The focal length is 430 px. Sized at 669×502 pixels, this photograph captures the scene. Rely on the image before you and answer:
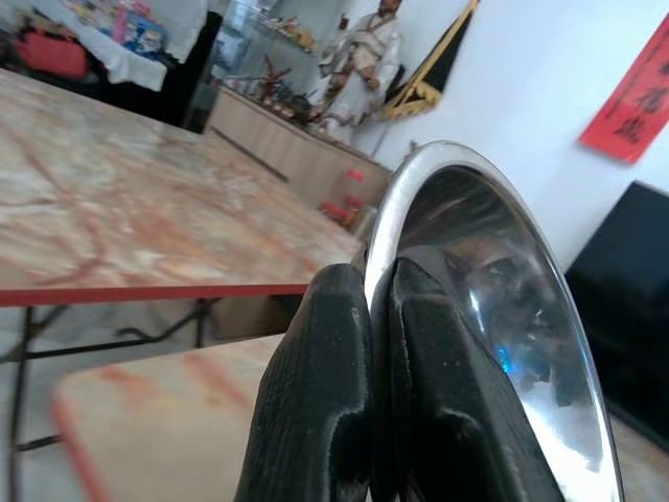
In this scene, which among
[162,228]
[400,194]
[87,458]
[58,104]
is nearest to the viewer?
[400,194]

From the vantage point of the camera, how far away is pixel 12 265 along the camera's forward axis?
14.67 inches

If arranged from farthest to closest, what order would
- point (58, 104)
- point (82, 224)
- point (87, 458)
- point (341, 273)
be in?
point (58, 104) → point (82, 224) → point (87, 458) → point (341, 273)

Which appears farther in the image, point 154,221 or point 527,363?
point 154,221

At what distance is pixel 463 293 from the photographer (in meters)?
0.187

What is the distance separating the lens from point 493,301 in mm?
197

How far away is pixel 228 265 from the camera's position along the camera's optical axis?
0.580 meters

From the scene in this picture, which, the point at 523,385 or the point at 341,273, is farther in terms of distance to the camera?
the point at 523,385

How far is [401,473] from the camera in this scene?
67 mm

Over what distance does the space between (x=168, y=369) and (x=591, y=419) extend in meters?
0.292

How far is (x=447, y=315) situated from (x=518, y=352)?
15.5cm

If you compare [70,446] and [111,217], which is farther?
[111,217]

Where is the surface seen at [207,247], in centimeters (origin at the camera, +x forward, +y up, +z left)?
(59.9, 0.5, 18.5)

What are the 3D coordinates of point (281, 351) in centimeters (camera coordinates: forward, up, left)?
(6.8, -1.6, 0.9)

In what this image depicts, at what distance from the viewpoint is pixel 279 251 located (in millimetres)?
746

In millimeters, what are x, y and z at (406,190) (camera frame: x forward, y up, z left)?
(103, 15, -16)

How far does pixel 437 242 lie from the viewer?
0.170 m

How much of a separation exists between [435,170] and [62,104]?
101.0 centimetres

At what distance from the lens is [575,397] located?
198 mm

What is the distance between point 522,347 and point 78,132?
2.768ft

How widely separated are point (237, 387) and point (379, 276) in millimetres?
312

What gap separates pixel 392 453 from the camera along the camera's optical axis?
0.068m

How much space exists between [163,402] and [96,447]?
5.8 cm
